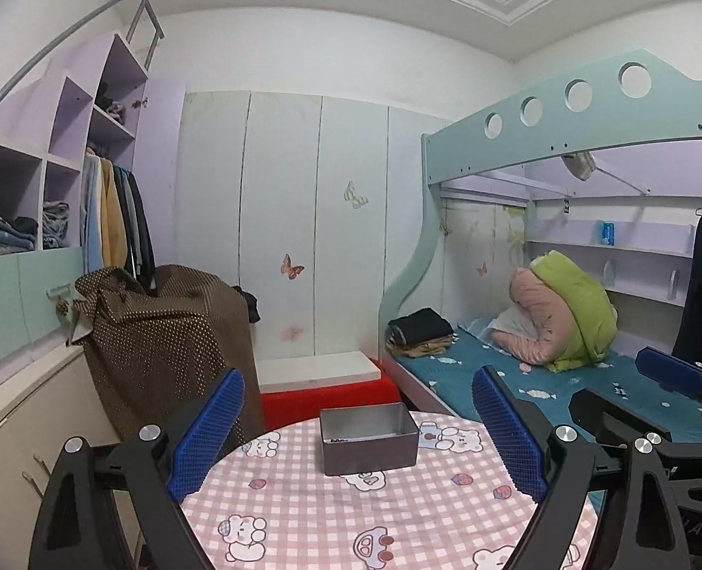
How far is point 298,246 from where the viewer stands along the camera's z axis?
1.630 meters

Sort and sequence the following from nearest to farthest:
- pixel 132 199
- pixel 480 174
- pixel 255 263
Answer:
pixel 132 199
pixel 480 174
pixel 255 263

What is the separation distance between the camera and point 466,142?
51.89 inches

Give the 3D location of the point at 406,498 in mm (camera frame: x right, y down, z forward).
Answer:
(75, 298, 351)

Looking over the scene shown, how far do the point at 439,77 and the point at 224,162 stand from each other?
1523mm

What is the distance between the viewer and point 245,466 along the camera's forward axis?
1.355 ft

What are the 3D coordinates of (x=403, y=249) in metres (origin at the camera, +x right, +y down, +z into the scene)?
(0.307, -0.208, 1.801)

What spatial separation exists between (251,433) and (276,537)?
770mm

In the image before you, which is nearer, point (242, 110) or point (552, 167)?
point (242, 110)

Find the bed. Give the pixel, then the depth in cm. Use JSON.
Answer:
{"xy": [552, 380], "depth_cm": 117.7}

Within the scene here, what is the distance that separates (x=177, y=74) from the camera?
125.5 centimetres

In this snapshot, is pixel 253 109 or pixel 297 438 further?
pixel 253 109

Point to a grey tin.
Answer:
(368, 438)

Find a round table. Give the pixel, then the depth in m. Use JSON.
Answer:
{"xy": [309, 526], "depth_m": 0.303}

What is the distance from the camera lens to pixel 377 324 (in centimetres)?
183.0

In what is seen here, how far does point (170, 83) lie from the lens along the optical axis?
3.893 feet

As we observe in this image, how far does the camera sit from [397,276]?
1.816m

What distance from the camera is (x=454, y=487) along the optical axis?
0.363 m

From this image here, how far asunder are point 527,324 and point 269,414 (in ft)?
4.598

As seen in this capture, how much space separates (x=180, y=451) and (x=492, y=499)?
0.434 meters
